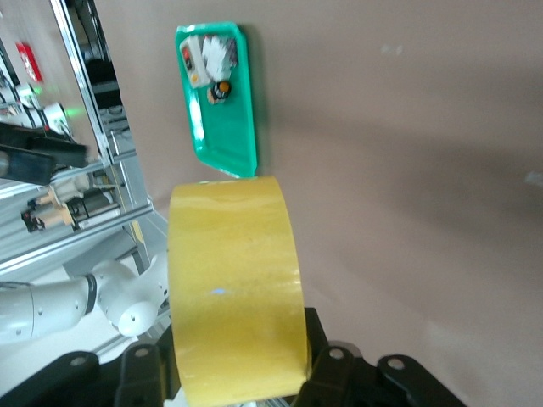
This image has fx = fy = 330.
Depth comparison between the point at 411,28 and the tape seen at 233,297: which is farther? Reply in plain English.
The point at 411,28 is deeper.
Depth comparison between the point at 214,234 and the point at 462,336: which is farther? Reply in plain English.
The point at 462,336 is deeper.
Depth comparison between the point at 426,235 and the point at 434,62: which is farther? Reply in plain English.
The point at 426,235 is deeper.
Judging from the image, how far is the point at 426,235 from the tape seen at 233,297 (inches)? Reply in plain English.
Straight line: 18.0 inches.
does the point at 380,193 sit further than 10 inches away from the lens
yes
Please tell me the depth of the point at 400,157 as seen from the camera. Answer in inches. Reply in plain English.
About 19.4 inches.
